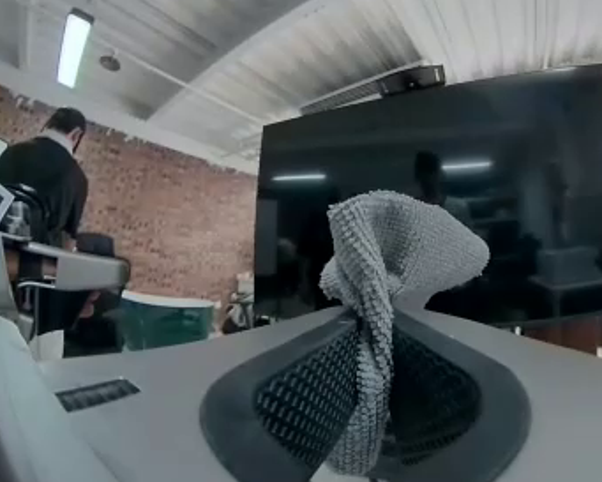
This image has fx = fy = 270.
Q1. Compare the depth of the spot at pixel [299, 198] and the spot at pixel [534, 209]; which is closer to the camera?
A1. The spot at pixel [534, 209]

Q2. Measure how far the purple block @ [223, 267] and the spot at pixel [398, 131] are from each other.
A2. No purple block visible

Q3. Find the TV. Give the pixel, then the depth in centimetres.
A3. [445, 191], 73.4 cm

